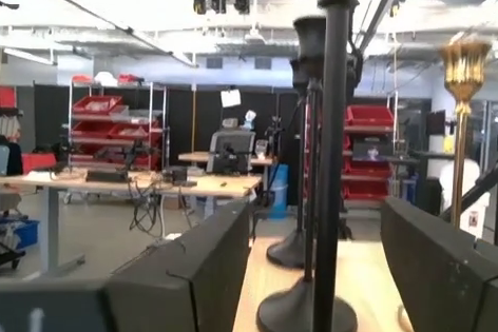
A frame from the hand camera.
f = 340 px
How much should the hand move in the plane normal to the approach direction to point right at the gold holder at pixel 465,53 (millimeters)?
right by 103; up by 43
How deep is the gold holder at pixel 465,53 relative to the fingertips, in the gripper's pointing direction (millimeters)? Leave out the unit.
128
